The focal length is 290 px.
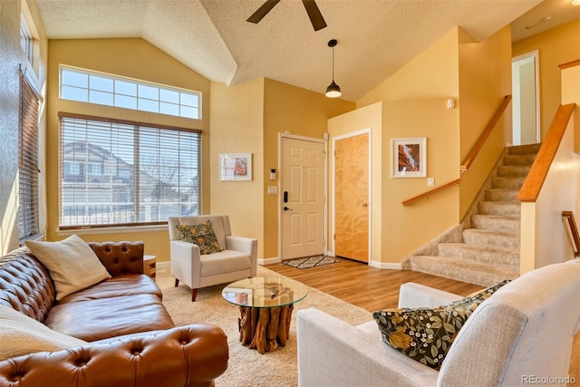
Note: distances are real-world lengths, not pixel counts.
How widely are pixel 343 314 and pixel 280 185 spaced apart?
2.60m

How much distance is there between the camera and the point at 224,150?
4.84 m

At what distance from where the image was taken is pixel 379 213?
4.47 metres

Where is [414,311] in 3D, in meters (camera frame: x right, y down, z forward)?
(0.44, 0.42, 1.01)

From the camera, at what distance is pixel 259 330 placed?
2.06 metres

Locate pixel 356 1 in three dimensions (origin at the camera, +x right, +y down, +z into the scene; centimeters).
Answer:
(85, -245, 364)

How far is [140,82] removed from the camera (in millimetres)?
4320

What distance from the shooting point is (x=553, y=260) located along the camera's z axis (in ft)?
10.3

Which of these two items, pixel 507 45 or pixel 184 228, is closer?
pixel 184 228

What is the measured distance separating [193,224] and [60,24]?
2908mm

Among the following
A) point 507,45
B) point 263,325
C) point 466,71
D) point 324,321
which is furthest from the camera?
point 507,45

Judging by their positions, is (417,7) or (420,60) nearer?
(417,7)

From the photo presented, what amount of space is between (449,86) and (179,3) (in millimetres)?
3874

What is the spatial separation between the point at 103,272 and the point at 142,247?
394mm

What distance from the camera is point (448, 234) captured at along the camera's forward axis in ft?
13.8

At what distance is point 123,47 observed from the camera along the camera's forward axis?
13.7 feet

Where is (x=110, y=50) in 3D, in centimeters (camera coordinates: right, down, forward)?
(-257, -204, 408)

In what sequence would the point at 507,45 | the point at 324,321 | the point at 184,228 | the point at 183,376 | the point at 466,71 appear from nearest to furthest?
the point at 183,376
the point at 324,321
the point at 184,228
the point at 466,71
the point at 507,45

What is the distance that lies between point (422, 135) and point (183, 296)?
3.95 m

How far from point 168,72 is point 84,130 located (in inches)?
59.3

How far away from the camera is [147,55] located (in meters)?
4.34

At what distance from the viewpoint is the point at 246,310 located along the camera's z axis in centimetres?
211
